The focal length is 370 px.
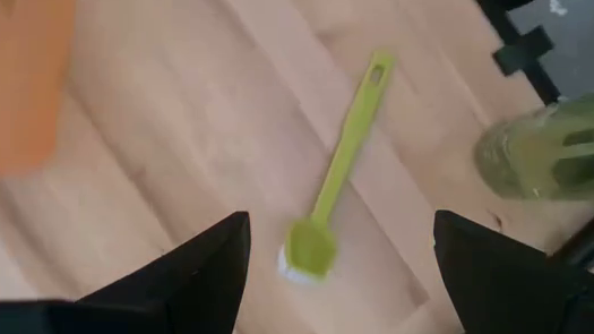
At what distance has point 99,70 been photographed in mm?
282

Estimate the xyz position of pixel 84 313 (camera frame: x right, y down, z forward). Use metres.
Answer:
(-0.023, 0.016, 0.041)

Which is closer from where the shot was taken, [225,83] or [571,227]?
[225,83]

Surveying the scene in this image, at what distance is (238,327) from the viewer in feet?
0.906

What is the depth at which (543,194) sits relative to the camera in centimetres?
26.8

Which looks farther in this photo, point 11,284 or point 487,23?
point 487,23

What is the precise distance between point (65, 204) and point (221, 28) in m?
0.177

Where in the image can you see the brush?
[337,180]

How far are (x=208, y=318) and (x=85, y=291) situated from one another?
9.39 inches

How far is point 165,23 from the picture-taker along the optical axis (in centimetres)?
29.2

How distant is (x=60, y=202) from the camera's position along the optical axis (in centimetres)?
27.0

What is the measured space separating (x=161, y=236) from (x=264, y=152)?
3.91 inches

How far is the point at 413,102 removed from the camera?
31.3cm

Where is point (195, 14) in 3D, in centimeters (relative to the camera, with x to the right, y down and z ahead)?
(-8.1, -12.2, 29.6)

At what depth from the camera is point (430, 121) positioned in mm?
313

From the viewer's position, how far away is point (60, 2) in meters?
0.283

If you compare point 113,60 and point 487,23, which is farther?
point 487,23

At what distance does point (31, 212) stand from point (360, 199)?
24.3cm
